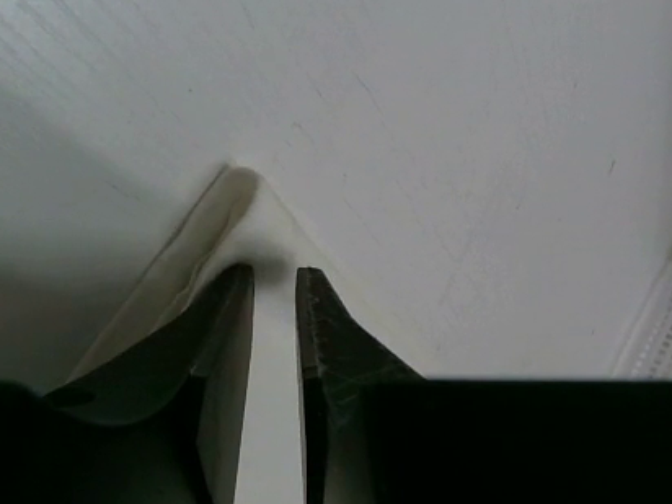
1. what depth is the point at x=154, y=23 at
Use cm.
Depth: 10.9 cm.
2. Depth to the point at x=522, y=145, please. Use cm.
The camera is 26.9 cm from the point at x=522, y=145.
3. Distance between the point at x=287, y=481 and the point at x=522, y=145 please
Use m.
It comes to 0.161 m.
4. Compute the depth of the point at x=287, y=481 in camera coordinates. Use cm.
It's about 21.6 cm away.
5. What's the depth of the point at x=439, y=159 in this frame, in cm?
Estimated at 21.6 cm.
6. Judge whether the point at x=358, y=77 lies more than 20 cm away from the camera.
Nope.
